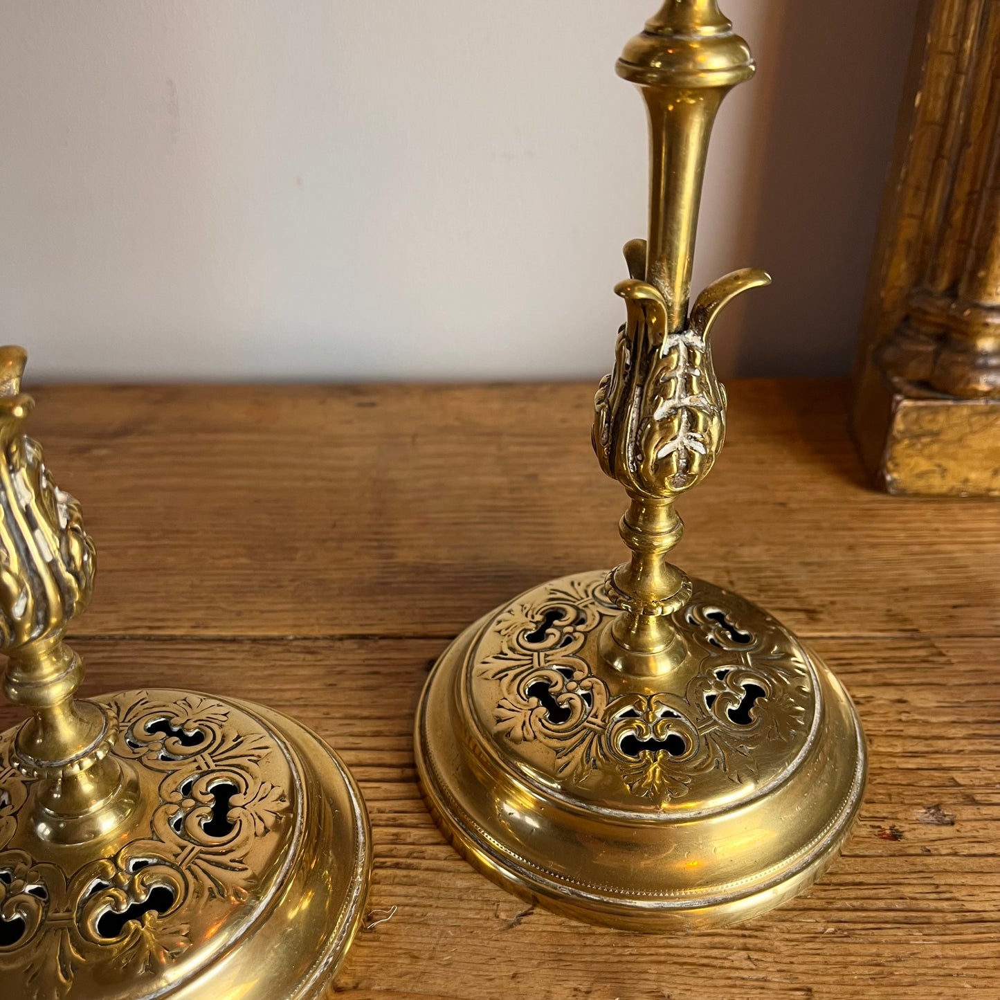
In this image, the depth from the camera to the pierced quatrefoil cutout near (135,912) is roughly 375mm.
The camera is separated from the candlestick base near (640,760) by 410mm.
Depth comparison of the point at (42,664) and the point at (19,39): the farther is the point at (19,39).
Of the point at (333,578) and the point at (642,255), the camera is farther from the point at (333,578).
